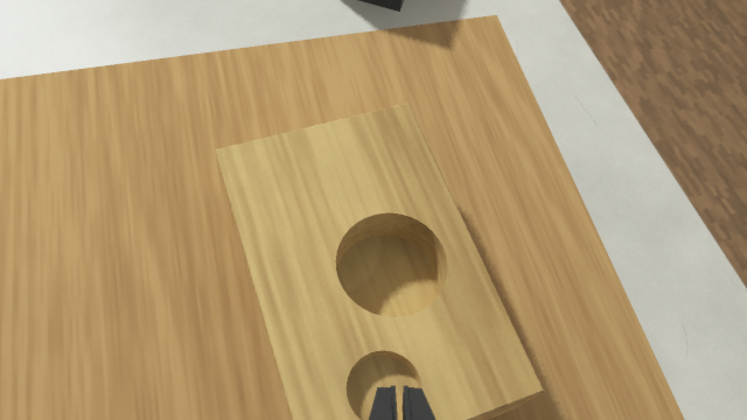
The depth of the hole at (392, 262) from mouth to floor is 20 mm.
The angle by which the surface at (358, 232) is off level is 90°.
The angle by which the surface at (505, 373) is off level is 0°.
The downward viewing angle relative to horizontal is 62°.
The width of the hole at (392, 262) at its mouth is 41 mm.
